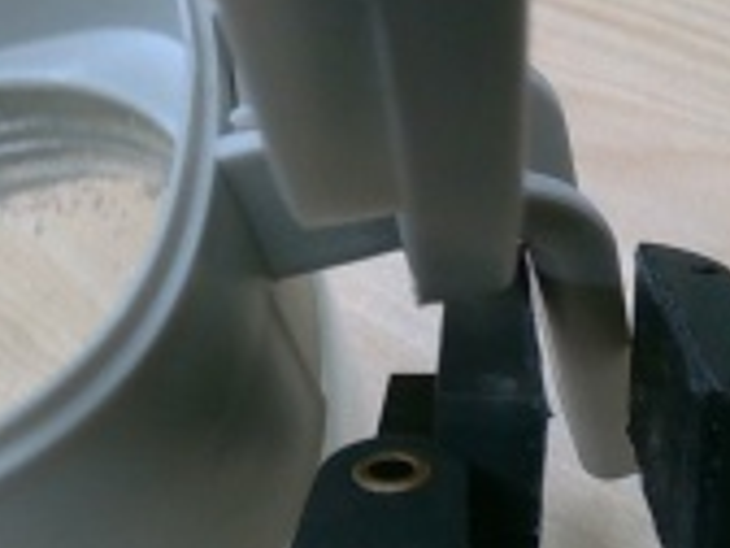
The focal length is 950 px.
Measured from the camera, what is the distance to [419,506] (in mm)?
68

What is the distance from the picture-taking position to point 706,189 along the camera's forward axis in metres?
0.20

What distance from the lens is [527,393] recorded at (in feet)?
0.25

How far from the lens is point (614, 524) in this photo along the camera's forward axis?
0.511 feet

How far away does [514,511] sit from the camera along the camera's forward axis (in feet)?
0.25

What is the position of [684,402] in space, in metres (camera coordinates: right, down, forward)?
(0.027, 0.011, 0.078)

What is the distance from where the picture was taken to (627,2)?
237 mm

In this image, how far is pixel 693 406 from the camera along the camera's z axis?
7.6cm

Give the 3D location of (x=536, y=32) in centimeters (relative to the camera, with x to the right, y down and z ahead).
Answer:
(4.4, -6.2, 23.7)

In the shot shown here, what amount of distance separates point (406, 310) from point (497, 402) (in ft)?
0.39

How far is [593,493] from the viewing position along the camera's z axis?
6.30 inches

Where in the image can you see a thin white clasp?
(571, 315)
